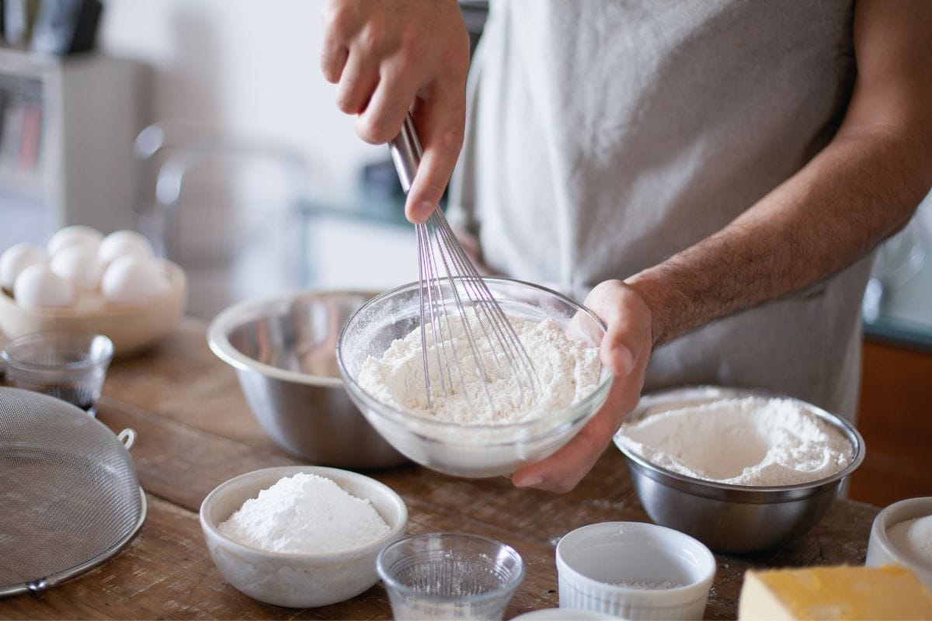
<question>Depth reading at the white egg at <133, 279>?</question>
<answer>1.305 m</answer>
<question>Checking: how far is the white ceramic dish at <292, 566> from my camera right now?</question>
<answer>0.891 m</answer>
<question>Tell me how far into the scene the large metal bowl at <732, 502> sits, measured from the camera.</question>
<answer>0.961 m</answer>
<question>what depth is the metal whisk at <457, 304> at</question>
<answer>0.944 m</answer>
